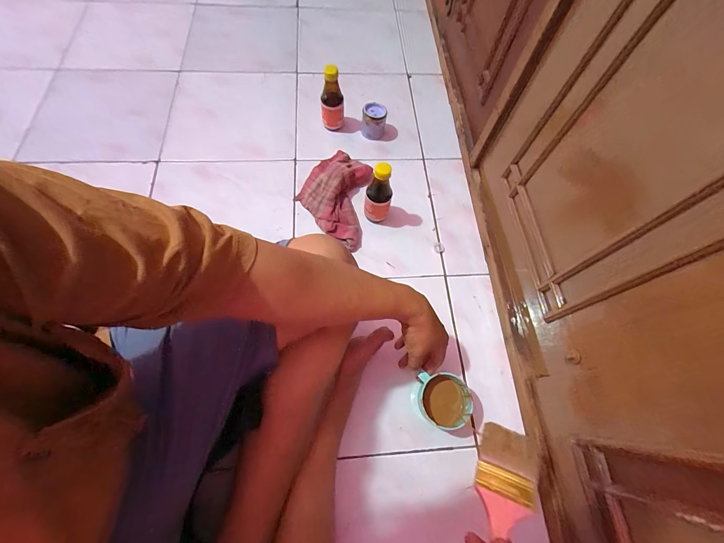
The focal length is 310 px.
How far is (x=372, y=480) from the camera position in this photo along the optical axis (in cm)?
48.6

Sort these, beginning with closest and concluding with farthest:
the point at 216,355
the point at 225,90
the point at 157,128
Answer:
the point at 216,355
the point at 225,90
the point at 157,128

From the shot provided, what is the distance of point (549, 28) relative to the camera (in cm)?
46.0

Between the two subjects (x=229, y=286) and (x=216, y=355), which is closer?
(x=229, y=286)

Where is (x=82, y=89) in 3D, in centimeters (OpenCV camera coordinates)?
(-94.6, -61.6, 105.8)

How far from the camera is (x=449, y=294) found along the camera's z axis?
61.7cm

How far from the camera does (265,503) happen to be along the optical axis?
394 mm

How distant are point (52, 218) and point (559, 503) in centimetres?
66.3

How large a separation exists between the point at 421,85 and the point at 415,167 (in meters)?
0.30

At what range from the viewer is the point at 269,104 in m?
1.01

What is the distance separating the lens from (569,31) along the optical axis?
0.46 m

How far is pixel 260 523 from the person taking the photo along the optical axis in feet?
1.26

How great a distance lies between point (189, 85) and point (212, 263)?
99.6 cm

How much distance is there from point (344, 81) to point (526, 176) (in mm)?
610

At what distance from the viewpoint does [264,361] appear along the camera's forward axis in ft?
1.33

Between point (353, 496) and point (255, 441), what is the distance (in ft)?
0.63

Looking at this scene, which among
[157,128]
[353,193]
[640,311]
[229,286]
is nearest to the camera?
[229,286]

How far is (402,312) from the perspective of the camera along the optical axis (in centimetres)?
39.5

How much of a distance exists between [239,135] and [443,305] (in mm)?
965

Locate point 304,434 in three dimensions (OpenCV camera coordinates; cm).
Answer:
(-7.9, 22.3, 42.9)

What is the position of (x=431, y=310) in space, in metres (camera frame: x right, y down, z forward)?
(0.093, 0.052, 0.416)

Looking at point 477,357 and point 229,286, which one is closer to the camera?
point 229,286

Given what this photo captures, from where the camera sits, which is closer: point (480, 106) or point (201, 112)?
point (480, 106)
